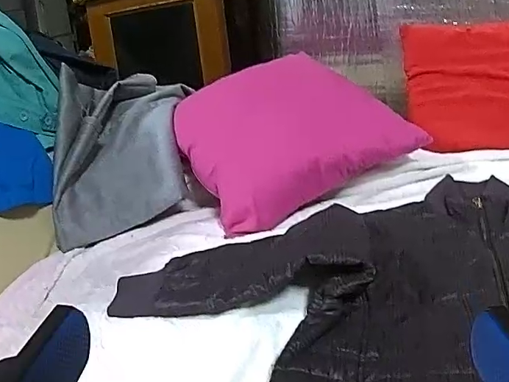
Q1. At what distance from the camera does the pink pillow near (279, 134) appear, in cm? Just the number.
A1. 76.3

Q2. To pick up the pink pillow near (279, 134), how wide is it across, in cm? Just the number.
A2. 35.8

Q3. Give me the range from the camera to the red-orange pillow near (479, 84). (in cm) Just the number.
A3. 104.6

